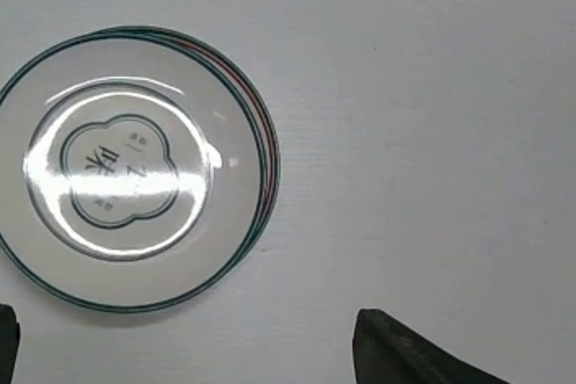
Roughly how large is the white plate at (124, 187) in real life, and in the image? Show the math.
Physical size ≈ 17.8 cm
Edges: (20, 70), (222, 272)
Apparent size = √((222 − 20)² + (272 − 70)²) = 286 px
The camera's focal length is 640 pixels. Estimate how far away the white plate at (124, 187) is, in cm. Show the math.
Distance = focal length × physical size / apparent size = 640 × 17.8 / 286 = 39.8 cm
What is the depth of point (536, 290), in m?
0.457
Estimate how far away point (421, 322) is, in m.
0.441
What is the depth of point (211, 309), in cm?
42.1
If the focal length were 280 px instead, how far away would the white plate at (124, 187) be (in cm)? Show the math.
Distance = focal length × physical size / apparent size = 280 × 17.8 / 286 = 17.4 cm
